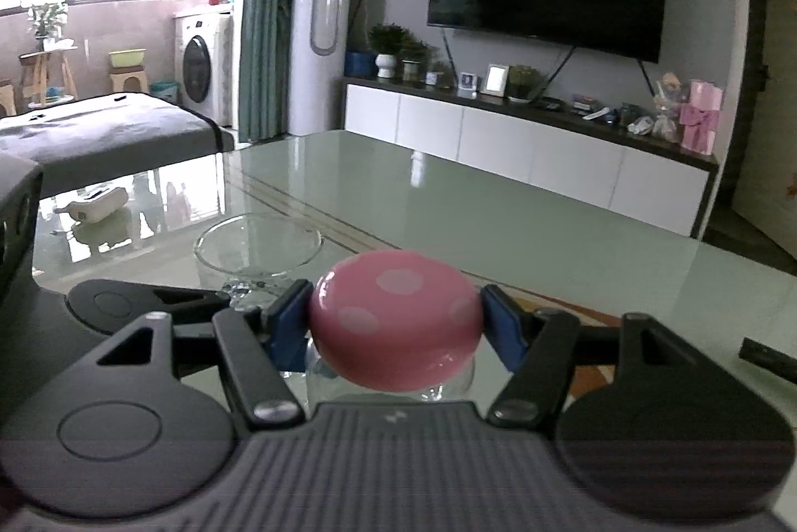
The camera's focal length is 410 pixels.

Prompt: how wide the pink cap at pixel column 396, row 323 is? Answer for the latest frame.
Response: ~5.3 centimetres

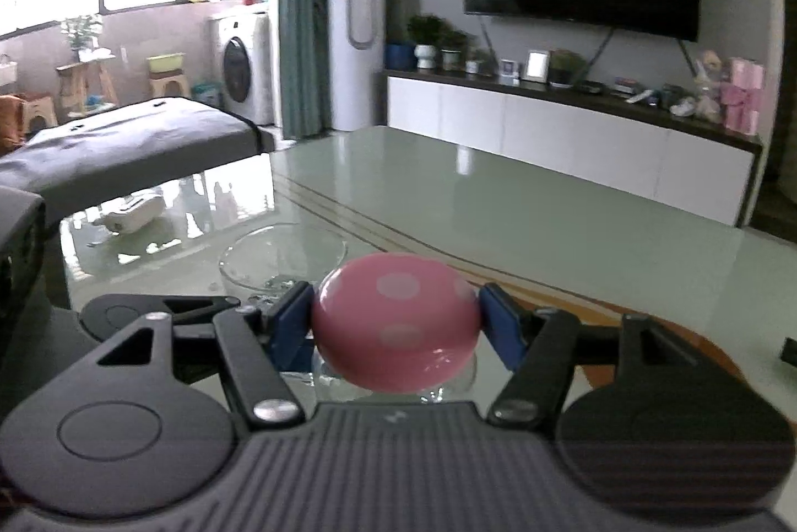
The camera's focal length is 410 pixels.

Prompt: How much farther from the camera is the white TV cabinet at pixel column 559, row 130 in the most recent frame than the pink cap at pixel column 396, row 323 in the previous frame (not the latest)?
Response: 154.2 centimetres

